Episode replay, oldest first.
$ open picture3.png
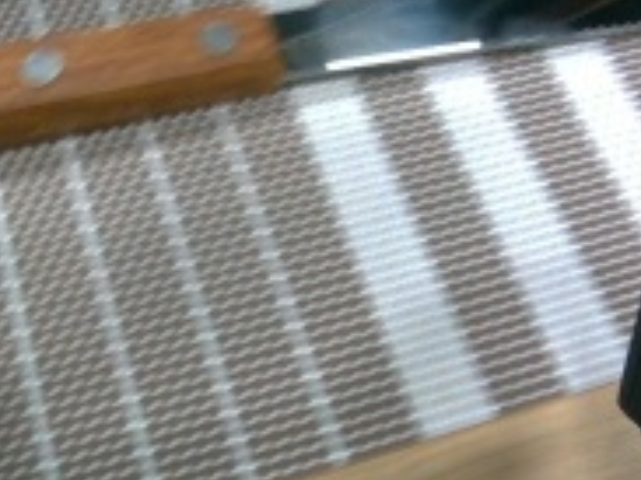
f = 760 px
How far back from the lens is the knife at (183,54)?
11.3 centimeters.

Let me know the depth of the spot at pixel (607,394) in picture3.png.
11.7 centimeters.

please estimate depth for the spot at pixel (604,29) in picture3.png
14.1 centimeters.

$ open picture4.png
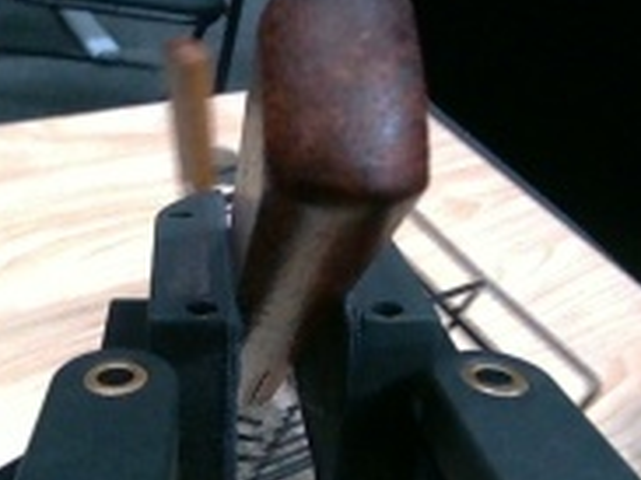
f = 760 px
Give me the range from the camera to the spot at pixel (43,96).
155.1 centimeters.

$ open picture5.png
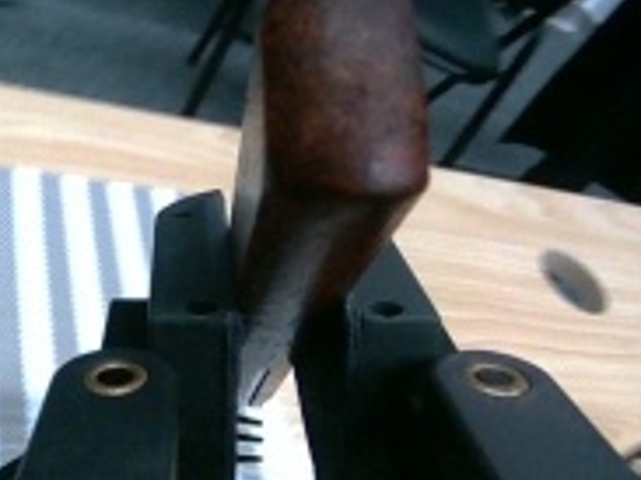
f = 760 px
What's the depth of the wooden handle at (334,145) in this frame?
5.9 centimeters.

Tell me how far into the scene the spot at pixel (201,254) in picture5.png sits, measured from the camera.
9.1 centimeters.

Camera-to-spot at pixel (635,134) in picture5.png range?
142.7 centimeters.

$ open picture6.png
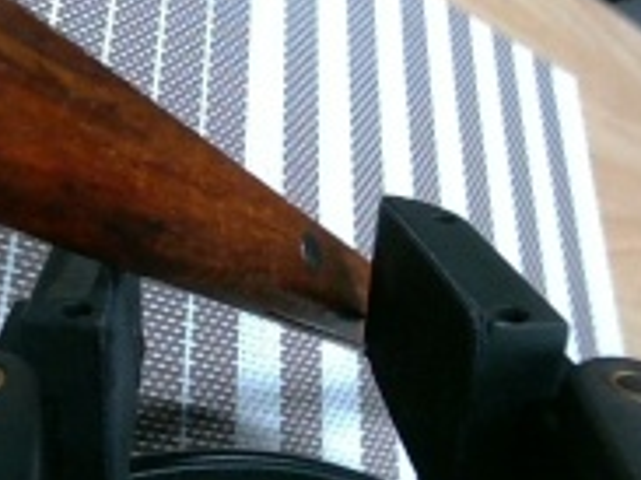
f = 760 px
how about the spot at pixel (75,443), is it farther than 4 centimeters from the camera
Yes.

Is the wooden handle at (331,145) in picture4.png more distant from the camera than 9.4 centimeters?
No.

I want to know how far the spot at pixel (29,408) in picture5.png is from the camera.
25.8 centimeters.

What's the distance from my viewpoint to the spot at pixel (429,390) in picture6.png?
9.0 centimeters.

